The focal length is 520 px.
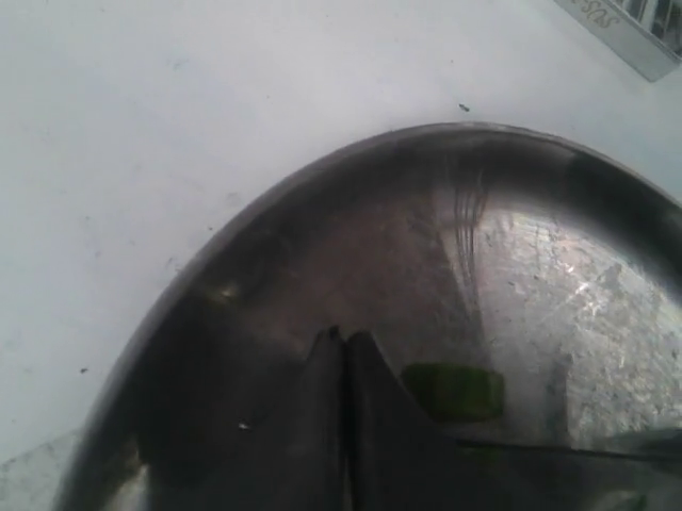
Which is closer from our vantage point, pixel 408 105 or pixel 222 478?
pixel 222 478

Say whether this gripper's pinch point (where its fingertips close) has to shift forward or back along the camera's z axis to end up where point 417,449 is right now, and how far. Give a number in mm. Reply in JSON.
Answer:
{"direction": "back", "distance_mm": 48}

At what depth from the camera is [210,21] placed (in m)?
0.16

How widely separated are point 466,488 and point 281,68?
5.24 inches

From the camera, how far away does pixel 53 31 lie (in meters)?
0.14

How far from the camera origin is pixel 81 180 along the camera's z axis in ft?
0.42

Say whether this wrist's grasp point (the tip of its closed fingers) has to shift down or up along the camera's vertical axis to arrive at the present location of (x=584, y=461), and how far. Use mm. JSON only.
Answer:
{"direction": "down", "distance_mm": 37}

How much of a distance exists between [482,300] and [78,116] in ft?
0.41

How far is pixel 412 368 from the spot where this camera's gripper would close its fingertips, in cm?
3.2

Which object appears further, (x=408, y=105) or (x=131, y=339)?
(x=408, y=105)

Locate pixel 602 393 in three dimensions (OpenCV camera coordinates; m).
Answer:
(0.085, 0.052, 0.171)

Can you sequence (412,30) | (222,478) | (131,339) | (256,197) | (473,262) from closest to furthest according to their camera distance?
(222,478) < (131,339) < (256,197) < (473,262) < (412,30)

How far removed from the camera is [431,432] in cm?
7.7

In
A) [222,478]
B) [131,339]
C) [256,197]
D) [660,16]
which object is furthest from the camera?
[660,16]

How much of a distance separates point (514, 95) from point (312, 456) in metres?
0.17

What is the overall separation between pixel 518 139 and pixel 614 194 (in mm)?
45

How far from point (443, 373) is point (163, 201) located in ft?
0.29

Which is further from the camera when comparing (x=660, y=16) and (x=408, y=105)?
(x=660, y=16)

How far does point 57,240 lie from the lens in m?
0.12

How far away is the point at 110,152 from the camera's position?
0.13 m

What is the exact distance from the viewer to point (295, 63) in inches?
6.54

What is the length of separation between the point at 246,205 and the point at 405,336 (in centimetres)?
5.7

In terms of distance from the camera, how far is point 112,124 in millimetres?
135

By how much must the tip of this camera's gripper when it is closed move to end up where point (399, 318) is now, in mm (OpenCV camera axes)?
(15, -7, 29)

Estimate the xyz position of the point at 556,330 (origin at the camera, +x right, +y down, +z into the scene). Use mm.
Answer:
(71, 32, 172)

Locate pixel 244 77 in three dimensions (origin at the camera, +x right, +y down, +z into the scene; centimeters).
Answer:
(-2.8, -4.6, 15.6)

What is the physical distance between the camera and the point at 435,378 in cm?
14.7
